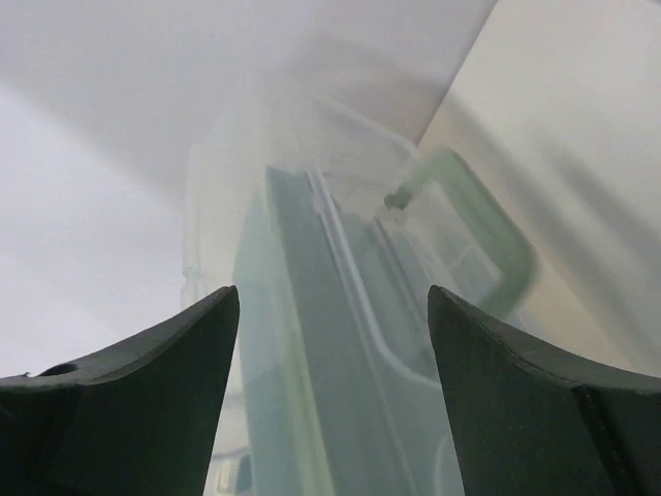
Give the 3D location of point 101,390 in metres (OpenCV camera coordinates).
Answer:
(-0.037, 0.024, 0.064)

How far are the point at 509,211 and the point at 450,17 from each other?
23.2cm

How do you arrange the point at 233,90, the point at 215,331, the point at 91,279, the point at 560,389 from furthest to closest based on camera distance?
the point at 91,279 > the point at 233,90 > the point at 215,331 > the point at 560,389

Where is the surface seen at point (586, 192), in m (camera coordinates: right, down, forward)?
(0.225, -0.042, 0.359)

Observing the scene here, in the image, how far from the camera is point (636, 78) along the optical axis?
1.083ft

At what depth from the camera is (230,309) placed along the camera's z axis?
14.0cm

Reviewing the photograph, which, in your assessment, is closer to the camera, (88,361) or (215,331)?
(88,361)

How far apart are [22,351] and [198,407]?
858 millimetres

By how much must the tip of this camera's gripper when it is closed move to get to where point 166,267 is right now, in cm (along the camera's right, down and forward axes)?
(-27.2, 2.7, 51.2)

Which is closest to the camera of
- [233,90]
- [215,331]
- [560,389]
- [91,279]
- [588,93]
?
[560,389]

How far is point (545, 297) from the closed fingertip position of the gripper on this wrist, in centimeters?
31.1

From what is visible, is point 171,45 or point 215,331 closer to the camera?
point 215,331

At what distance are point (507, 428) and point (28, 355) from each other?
941 millimetres

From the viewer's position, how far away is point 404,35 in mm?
471

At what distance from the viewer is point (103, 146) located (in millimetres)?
488

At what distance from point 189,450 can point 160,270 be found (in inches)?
24.28

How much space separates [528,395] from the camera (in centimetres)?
7.2

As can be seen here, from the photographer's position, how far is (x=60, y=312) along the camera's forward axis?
688mm

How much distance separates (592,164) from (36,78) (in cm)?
55.0

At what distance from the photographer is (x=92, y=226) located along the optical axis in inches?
22.48

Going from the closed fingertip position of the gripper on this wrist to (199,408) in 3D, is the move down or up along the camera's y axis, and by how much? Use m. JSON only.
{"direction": "down", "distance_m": 0.029}

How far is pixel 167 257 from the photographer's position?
25.54 inches

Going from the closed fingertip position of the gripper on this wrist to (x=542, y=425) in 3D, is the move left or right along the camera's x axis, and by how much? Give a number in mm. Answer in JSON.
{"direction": "right", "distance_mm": 36}

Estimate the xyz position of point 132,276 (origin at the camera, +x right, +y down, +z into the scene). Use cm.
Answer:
(-33.1, 5.9, 66.3)

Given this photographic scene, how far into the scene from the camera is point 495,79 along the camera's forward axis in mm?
475

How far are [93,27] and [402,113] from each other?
36.1 centimetres

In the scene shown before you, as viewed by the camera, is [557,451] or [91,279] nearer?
[557,451]
